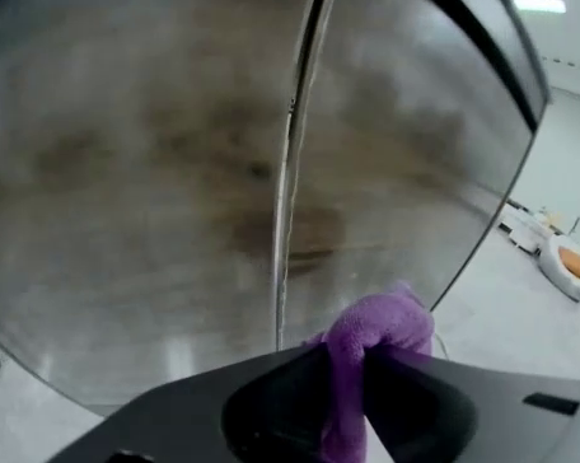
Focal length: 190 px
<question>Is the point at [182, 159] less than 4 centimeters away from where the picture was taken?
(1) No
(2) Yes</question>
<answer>1</answer>
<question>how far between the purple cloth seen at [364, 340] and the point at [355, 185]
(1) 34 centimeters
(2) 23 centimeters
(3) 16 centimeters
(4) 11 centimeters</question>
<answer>4</answer>
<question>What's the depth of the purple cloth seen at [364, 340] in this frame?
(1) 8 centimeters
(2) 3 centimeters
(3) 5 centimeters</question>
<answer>1</answer>
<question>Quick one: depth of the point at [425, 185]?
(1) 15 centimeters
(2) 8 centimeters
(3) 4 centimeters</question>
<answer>1</answer>
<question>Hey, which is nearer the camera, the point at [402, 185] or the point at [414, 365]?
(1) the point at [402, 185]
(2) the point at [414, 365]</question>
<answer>2</answer>
